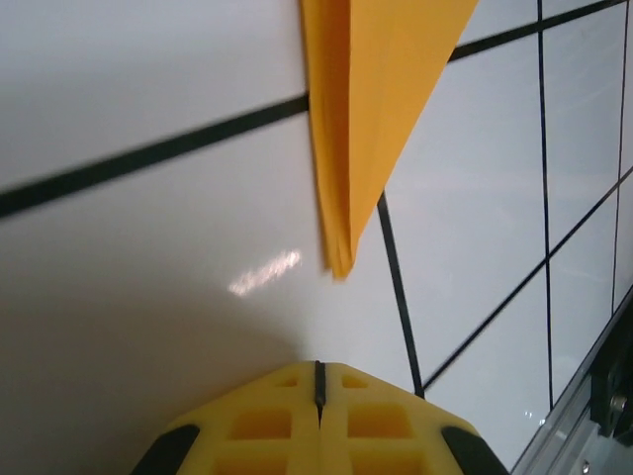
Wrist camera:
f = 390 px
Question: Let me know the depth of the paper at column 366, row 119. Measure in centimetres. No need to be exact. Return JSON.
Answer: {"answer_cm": 10}

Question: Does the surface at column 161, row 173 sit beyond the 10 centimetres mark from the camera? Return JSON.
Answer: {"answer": false}

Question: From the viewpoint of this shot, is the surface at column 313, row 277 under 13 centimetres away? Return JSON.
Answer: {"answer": true}

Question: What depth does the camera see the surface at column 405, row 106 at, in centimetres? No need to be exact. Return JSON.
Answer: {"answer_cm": 11}

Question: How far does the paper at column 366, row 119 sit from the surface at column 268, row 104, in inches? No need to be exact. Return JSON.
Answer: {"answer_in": 1}

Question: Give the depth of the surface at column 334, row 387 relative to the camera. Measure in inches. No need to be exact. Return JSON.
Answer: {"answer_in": 3}

